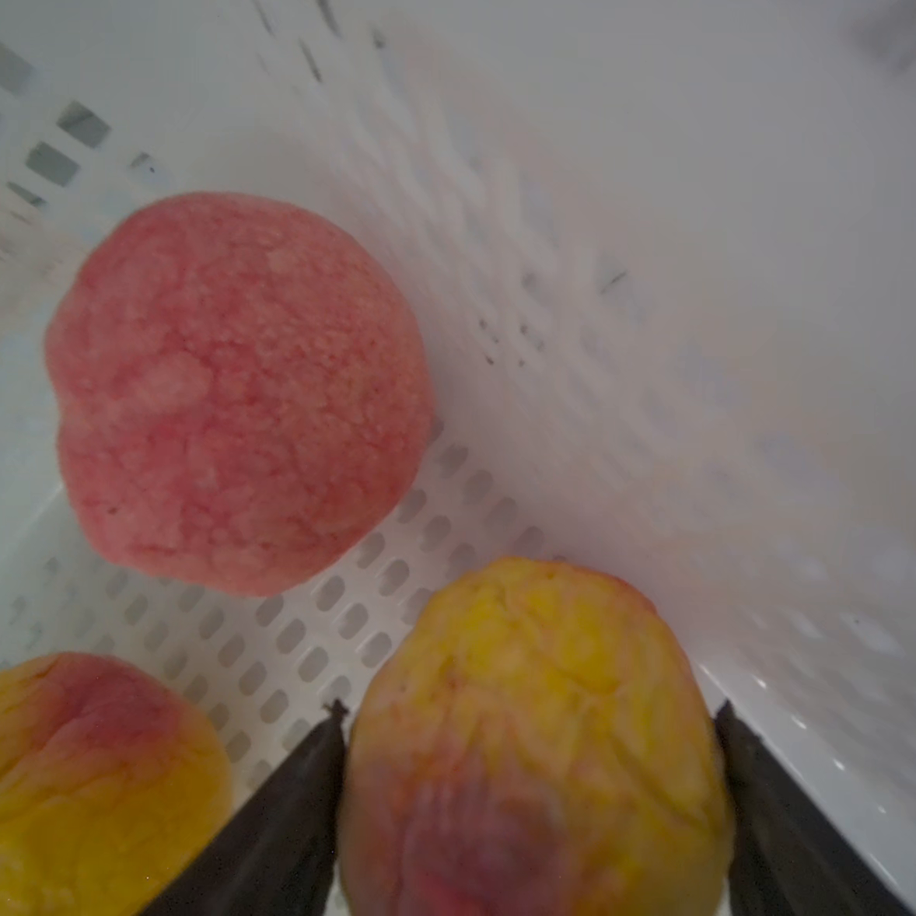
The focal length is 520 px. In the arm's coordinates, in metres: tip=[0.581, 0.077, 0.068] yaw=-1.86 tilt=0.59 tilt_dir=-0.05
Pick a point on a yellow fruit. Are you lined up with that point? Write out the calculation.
Yellow fruit: pixel (17, 790)
Going straight down, the gripper lands at: (534, 746)
Gap right in the image ≈ -0.099 m
Gap up in the image ≈ -0.011 m
Image right, in the arm's axes = (cos(yaw), sin(yaw)) = (cos(-1.86), sin(-1.86)) = (-0.285, -0.958)
Image up, in the arm's axes = (-sin(yaw), cos(yaw)) = (0.958, -0.285)
Move = gap right · image right + gap up · image up = -0.099 · (-0.285, -0.958) + (-0.011) · (0.958, -0.285) = (0.018, 0.098) m
Target = tip + move = (0.581, 0.077) + (0.018, 0.098) = (0.599, 0.175) m
Distance to move = √(0.018² + 0.098²) = 0.100 m
Lined up (within 0.02 m)? 0.100 ≥ 0.02, so no
